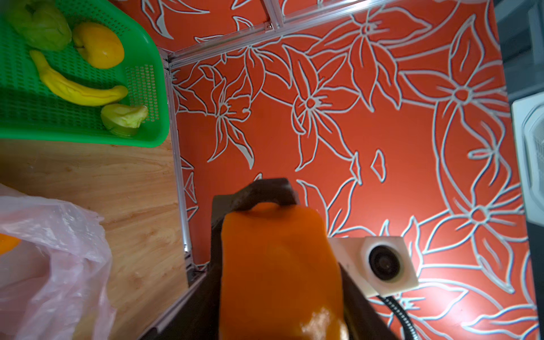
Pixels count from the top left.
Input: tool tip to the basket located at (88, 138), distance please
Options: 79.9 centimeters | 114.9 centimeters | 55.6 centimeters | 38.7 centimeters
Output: 38.7 centimeters
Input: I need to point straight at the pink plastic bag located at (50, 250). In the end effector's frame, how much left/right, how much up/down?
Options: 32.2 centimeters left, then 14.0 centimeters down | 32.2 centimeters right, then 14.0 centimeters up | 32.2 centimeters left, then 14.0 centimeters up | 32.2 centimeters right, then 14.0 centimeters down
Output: 32.2 centimeters left, then 14.0 centimeters down
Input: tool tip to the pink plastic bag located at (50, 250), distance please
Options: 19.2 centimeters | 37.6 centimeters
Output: 37.6 centimeters
